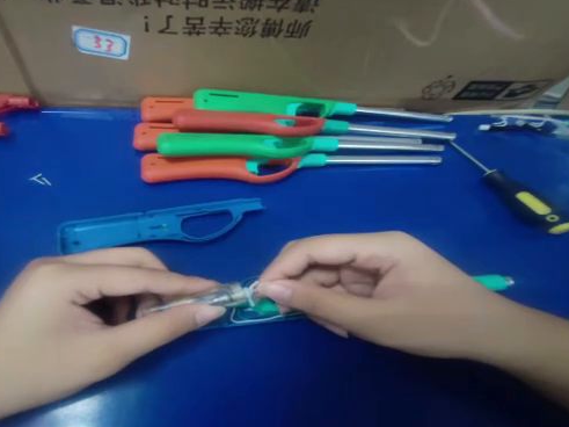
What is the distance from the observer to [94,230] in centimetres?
24.2

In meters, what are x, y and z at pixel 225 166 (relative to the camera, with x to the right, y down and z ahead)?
(-0.049, -0.051, 0.302)

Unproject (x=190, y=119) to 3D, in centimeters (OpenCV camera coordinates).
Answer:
(-7.5, -10.0, 29.2)

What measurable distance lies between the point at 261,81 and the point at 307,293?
0.262m

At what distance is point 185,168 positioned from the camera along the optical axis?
0.950 ft

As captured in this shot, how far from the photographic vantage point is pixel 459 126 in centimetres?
43.6

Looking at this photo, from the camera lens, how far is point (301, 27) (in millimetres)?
306

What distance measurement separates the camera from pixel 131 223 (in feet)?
0.827

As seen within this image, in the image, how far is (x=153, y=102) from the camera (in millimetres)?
329

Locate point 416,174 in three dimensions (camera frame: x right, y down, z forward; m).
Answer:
(0.113, -0.046, 0.369)

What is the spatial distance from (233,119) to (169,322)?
22.0cm

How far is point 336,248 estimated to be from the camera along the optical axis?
0.668 ft

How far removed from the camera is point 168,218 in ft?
0.865

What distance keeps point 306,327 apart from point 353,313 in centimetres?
4.6

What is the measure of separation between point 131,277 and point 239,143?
0.176 metres

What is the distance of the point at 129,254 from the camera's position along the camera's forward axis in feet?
0.611

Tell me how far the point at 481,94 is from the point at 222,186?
0.308m

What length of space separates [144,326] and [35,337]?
4.8 cm
